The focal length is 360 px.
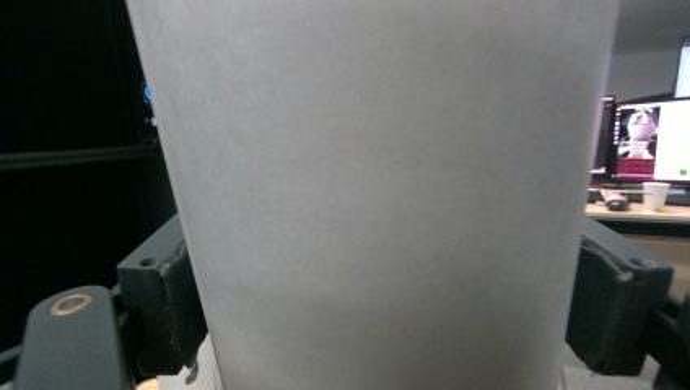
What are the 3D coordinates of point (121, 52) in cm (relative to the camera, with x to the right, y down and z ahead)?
(-77.8, -49.7, 122.6)

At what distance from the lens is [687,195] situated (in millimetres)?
1387

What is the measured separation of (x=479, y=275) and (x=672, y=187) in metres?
2.002

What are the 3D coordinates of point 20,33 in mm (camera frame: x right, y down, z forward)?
(-896, -448, 977)

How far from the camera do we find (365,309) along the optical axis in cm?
4.9

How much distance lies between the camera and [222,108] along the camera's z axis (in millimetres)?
45

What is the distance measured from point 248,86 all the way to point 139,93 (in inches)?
58.17

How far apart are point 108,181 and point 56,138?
0.632 ft

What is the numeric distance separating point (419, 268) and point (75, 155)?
4.270ft

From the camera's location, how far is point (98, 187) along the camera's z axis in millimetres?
1136

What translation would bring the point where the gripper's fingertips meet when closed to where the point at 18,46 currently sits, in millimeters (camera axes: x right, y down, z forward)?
(-904, -416, 858)

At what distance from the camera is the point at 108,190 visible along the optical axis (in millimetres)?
1166

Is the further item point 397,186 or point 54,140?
point 54,140

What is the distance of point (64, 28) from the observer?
3.525 feet

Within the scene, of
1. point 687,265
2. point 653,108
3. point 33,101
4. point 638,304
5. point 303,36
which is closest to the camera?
point 303,36

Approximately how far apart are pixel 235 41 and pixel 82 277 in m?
1.377

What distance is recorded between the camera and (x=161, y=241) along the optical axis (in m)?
0.075

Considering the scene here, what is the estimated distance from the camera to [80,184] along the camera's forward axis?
108.4 centimetres

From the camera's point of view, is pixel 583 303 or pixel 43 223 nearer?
pixel 583 303

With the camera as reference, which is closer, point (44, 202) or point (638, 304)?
point (638, 304)

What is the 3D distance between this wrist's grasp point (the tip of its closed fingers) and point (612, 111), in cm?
193.1

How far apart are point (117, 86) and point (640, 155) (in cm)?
212.7

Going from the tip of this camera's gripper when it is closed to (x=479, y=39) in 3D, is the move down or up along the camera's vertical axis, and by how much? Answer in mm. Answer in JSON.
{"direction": "up", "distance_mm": 24}

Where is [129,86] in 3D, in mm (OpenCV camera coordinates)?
(-759, -382, 1243)

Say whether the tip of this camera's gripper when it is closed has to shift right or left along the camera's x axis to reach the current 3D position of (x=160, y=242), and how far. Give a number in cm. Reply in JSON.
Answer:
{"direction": "left", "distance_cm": 4.8}

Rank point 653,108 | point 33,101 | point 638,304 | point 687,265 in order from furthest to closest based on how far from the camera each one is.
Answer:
point 653,108, point 687,265, point 33,101, point 638,304

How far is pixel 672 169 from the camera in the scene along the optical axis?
1.492 metres
